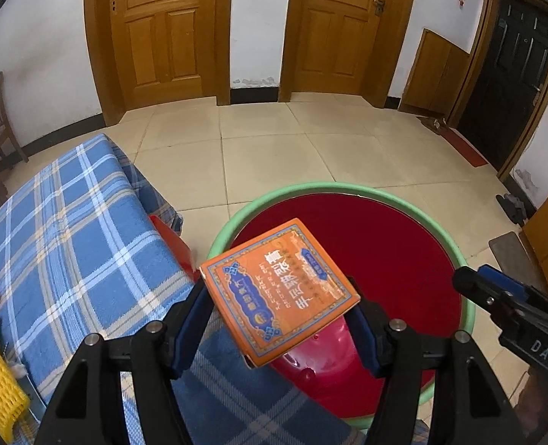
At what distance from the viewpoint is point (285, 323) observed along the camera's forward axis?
0.08 meters

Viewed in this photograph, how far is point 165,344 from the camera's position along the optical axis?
0.221 feet

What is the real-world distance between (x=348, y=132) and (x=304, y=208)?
135.9 centimetres

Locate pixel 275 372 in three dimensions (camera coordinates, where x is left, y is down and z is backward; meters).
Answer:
(0.000, 0.087, -0.116)

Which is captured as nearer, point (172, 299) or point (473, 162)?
point (172, 299)

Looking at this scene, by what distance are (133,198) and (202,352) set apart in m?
0.15

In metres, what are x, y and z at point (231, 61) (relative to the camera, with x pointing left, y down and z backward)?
(0.293, -1.068, -1.269)

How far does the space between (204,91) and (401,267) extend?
1.83m

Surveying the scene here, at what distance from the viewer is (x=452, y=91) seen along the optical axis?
1622mm

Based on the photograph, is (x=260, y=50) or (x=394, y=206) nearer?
(x=394, y=206)

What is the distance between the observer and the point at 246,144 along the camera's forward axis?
3.972 ft

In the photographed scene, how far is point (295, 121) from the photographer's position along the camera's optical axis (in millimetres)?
1420

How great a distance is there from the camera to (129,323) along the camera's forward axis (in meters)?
0.12

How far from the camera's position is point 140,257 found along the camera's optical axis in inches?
6.07

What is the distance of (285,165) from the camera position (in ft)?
3.68

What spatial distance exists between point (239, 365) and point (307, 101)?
1.88 meters

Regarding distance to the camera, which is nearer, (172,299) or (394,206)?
(172,299)
